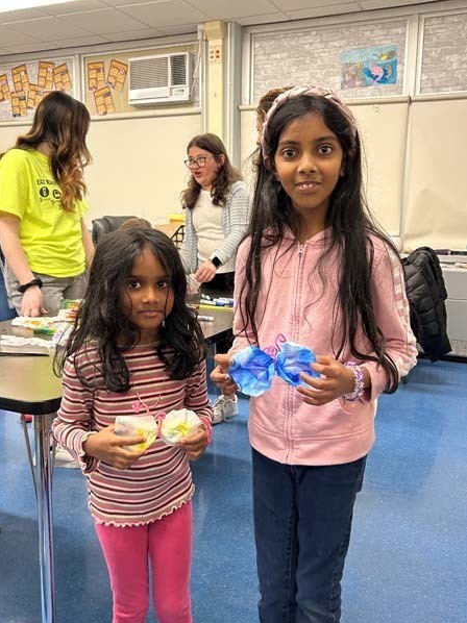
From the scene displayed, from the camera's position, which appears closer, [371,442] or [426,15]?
[371,442]

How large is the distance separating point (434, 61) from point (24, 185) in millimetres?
3729

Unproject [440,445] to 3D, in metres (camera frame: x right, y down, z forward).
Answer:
(1.04, 0.67, 2.81)

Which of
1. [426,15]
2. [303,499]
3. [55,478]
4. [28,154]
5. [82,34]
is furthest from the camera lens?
[82,34]

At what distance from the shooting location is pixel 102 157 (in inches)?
225

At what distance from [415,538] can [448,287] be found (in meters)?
2.57

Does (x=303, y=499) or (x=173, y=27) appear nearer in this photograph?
(x=303, y=499)

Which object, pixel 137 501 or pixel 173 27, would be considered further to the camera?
pixel 173 27

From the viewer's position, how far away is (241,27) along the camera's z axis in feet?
16.2

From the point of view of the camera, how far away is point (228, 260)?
2604 millimetres

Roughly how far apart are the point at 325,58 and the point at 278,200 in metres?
4.16

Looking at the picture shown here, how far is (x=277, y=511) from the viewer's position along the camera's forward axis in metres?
1.12

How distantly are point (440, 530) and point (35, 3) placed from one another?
4658mm

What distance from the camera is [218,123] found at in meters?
5.02

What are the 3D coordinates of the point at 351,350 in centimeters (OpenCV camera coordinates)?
(22, 7, 103)

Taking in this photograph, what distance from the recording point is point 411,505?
223cm

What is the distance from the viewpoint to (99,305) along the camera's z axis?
107cm

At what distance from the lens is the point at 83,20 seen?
15.6ft

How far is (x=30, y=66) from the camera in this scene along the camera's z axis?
591cm

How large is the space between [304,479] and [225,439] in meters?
1.82

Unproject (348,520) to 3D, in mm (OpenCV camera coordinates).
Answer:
(224, 407, 1091)

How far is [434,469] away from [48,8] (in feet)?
14.6

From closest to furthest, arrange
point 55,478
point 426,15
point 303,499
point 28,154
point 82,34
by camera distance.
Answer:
point 303,499 → point 28,154 → point 55,478 → point 426,15 → point 82,34
